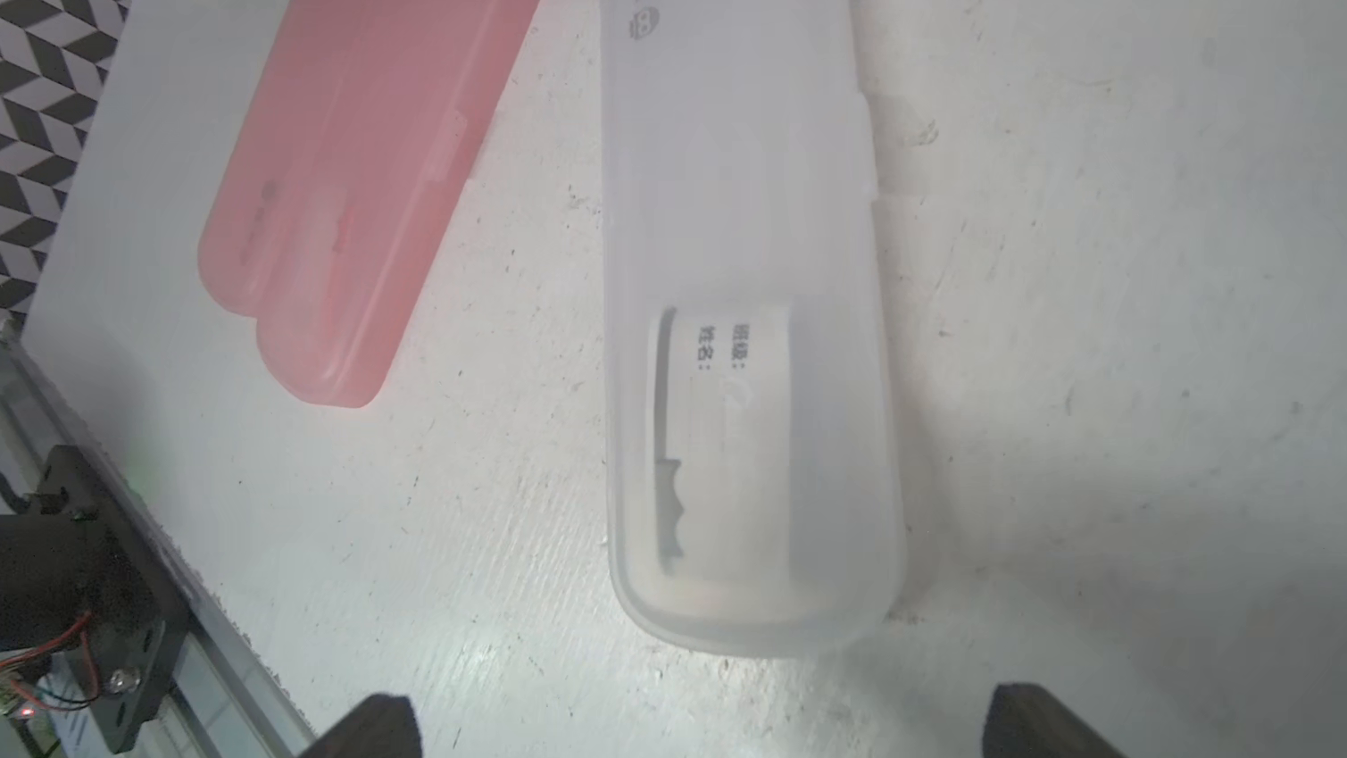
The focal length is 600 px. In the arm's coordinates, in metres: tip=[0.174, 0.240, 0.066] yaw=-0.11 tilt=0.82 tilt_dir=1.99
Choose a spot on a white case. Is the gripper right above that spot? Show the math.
White case: pixel (757, 528)
Going straight down, the gripper lands at: (767, 646)
Error right in the picture ≈ -0.002 m
Error up in the picture ≈ 0.024 m
Picture right, in the arm's axes = (cos(yaw), sin(yaw)) = (cos(-0.11), sin(-0.11)) = (0.994, -0.110)
Picture up, in the arm's axes = (-sin(yaw), cos(yaw)) = (0.110, 0.994)
Move = error right × picture right + error up × picture up = -0.002 × (0.994, -0.110) + 0.024 × (0.110, 0.994) = (0.001, 0.024) m
New position = tip + move = (0.174, 0.240) + (0.001, 0.024) = (0.175, 0.264) m
Distance to move = √(0.001² + 0.024²) = 0.024 m
Lined up (within 0.02 m)? 0.024 ≥ 0.02, so no
